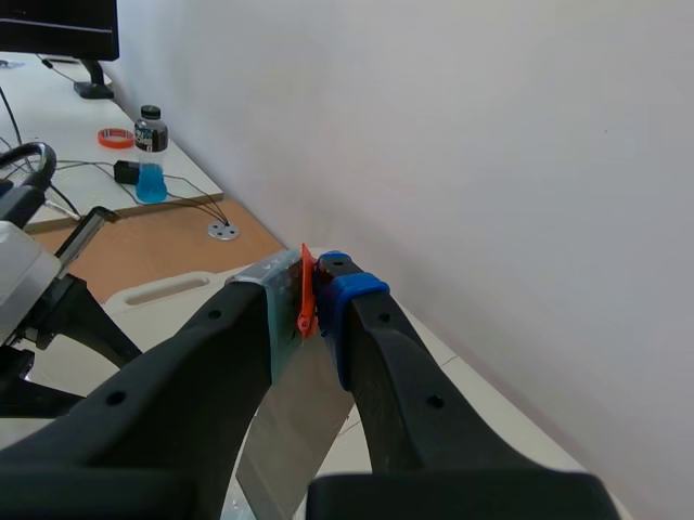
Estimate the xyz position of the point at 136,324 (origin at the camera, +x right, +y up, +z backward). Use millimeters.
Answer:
(-241, -75, -467)

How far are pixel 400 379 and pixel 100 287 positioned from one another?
0.854 m

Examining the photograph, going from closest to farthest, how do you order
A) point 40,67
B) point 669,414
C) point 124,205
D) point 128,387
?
point 128,387, point 669,414, point 124,205, point 40,67

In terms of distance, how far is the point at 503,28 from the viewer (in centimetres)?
54.5

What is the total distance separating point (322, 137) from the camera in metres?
0.835

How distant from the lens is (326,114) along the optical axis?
80.8cm

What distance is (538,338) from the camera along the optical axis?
2.043ft

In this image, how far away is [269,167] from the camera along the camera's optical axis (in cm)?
98.3

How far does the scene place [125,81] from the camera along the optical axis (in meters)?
1.445

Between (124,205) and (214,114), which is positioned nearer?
(124,205)

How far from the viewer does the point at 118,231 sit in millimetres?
909

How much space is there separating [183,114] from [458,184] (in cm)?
90.5

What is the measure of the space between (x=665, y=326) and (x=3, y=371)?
2.039ft

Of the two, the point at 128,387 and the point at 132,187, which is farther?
the point at 132,187

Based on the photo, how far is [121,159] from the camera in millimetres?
1111

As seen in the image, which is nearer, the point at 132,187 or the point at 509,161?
the point at 509,161

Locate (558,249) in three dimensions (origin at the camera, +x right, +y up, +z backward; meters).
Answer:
(0.277, 0.010, -0.569)

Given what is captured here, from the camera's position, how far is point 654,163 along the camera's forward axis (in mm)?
471

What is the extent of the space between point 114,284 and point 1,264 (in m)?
0.724

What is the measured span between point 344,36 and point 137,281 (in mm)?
594

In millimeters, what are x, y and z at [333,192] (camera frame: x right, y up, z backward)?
(-41, 130, -853)

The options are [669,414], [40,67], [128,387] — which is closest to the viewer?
[128,387]

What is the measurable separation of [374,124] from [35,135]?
0.945 meters
